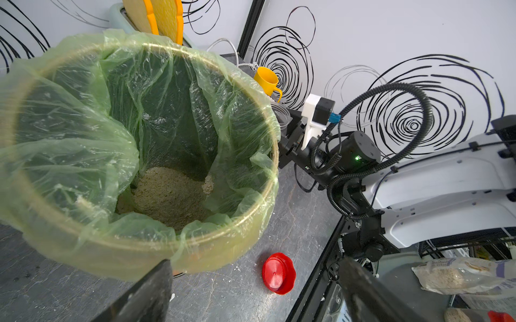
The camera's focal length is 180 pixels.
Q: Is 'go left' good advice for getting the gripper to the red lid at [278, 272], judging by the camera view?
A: no
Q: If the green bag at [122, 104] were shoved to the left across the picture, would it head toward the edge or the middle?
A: the edge
